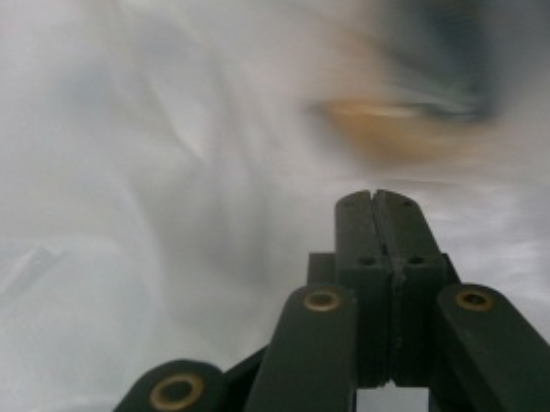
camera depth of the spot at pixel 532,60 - 18.6 cm
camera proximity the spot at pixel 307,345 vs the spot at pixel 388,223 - the spot at pixel 307,345
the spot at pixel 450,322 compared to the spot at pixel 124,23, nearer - the spot at pixel 450,322
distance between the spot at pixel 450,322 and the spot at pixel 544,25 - 18.4 cm
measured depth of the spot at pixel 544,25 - 18.5 cm
